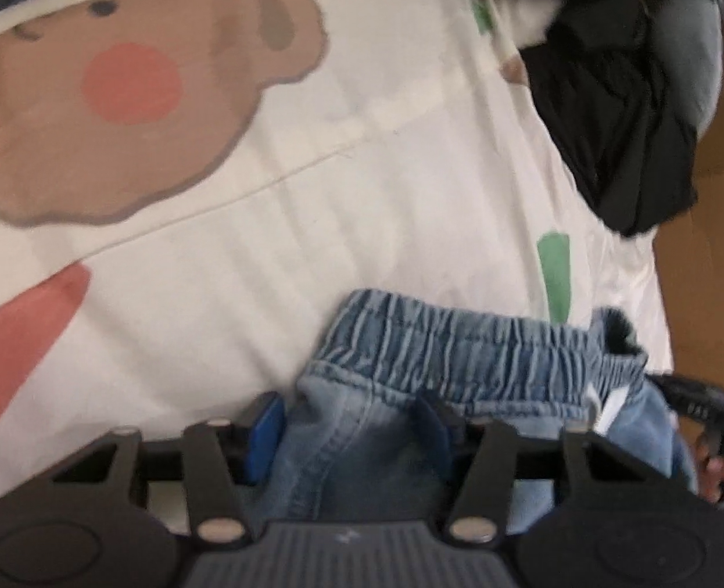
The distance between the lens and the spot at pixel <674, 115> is 33.6 cm.
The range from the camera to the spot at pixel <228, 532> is 5.7 cm.
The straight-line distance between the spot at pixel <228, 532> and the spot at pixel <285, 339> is 9.7 cm.
